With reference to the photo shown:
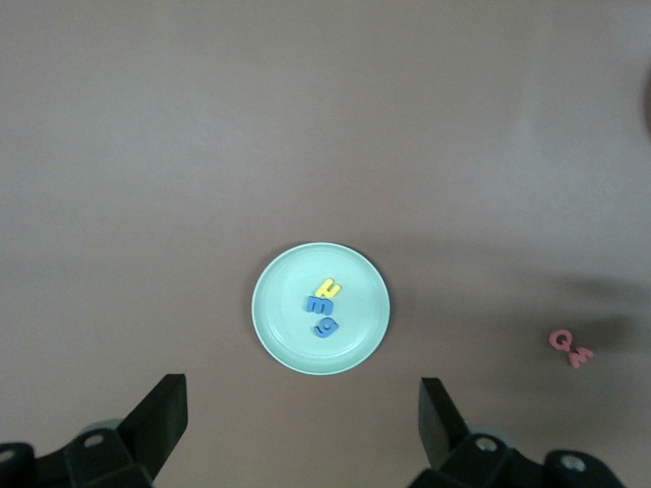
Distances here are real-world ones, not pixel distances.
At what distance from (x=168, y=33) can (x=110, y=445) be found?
0.579 metres

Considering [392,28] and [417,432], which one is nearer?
[392,28]

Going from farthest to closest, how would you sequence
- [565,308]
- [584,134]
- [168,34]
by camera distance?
[565,308]
[584,134]
[168,34]

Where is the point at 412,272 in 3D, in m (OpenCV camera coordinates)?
(0.126, 0.037, 0.594)

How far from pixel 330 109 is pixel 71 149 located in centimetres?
37.1

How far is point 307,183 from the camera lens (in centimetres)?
57.1

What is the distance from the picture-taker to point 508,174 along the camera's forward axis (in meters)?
0.577

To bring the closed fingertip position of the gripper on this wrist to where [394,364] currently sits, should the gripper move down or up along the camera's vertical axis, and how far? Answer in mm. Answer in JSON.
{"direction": "down", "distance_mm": 119}

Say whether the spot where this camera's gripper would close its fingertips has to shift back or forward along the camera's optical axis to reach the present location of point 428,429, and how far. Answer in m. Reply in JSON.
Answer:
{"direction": "back", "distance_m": 0.028}

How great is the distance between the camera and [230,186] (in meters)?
0.569

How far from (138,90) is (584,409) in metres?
0.838

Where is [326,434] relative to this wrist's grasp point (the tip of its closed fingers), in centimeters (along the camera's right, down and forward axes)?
(0.6, 23.6, 46.5)

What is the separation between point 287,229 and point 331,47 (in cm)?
26.2

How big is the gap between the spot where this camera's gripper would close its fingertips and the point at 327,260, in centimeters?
42.0

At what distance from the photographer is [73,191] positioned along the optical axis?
0.564 meters

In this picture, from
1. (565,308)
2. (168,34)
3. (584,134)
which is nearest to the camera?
(168,34)

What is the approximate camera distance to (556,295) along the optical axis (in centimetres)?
60.5

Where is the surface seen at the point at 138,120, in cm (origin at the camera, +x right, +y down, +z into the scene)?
(-26.8, -18.0, 55.2)

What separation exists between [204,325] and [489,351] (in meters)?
0.443

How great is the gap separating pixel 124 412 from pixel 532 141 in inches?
29.32

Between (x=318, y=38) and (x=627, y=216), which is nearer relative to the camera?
(x=318, y=38)

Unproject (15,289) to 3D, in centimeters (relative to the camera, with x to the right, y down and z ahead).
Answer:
(-46.6, 6.1, 58.2)

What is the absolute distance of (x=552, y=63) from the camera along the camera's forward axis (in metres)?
0.556

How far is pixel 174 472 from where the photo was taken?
632 mm

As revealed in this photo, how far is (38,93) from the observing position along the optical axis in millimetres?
543

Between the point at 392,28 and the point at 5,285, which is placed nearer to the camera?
the point at 392,28

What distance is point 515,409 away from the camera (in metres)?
0.631
